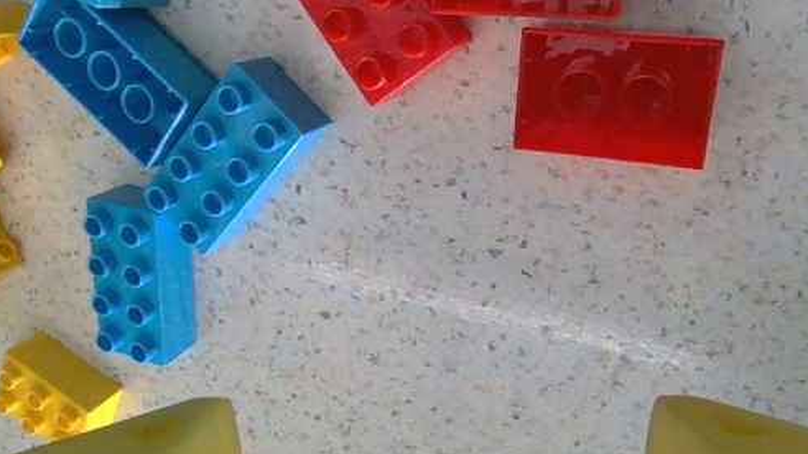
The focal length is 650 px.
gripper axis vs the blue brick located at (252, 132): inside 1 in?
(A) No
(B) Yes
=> A
